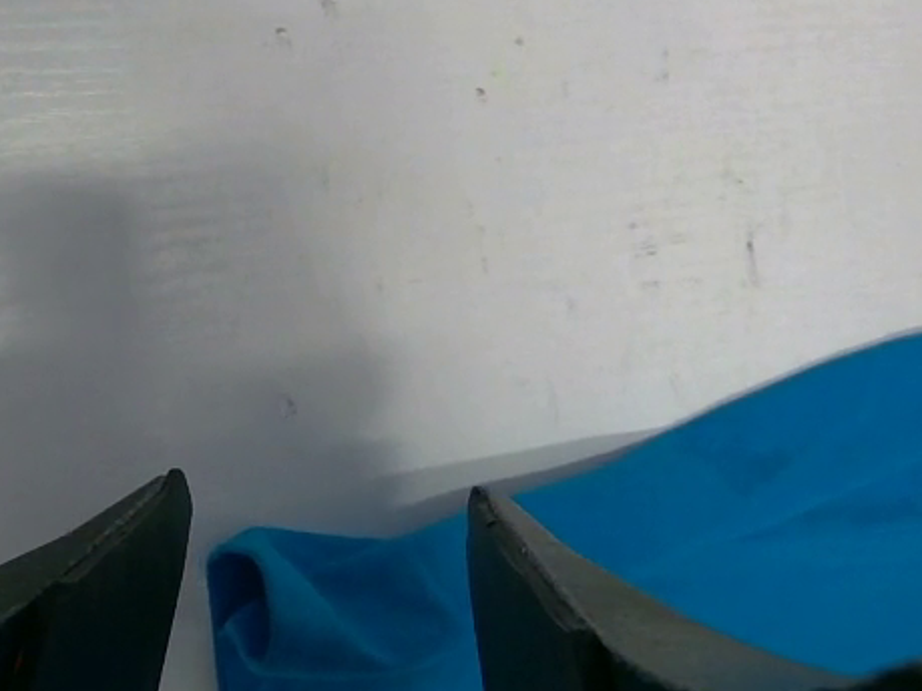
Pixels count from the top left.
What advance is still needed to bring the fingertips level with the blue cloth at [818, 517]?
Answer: 2.0 in
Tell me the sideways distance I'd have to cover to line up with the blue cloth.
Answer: right 5.9 in
